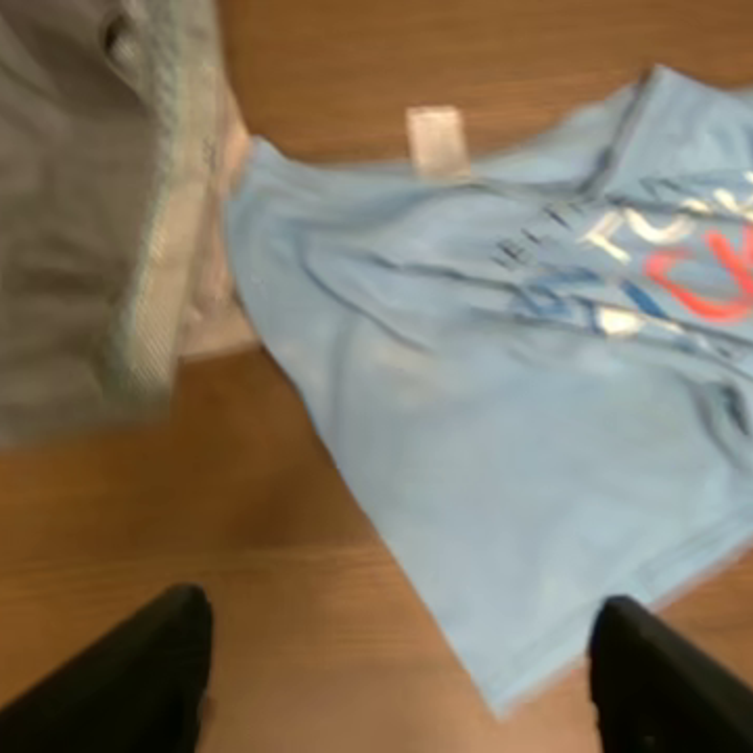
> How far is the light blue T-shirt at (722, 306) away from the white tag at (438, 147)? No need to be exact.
18 centimeters
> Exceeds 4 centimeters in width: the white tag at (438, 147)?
No
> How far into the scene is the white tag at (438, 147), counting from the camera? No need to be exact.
36 centimeters
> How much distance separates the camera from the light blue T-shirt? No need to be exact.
38 centimeters
